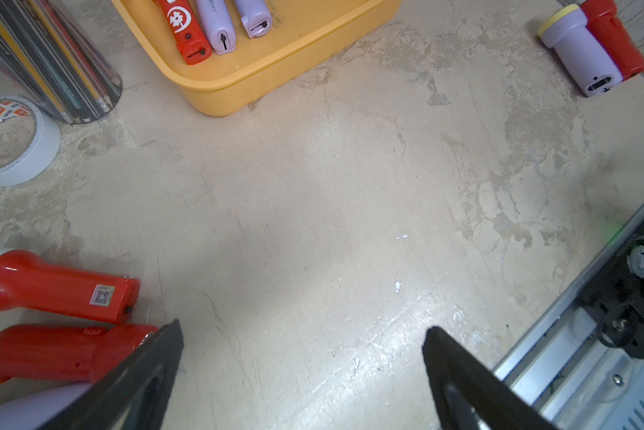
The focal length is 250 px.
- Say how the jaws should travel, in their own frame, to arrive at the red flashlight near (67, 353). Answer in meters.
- left: 0.189 meters; down: 0.105 meters; forward: 0.063 meters
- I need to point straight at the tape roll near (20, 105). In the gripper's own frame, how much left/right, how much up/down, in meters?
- left: 0.318 meters; up: 0.048 meters
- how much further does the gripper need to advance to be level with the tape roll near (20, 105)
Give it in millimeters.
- 231 millimeters
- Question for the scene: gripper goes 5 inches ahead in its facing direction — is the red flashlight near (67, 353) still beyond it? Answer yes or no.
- no
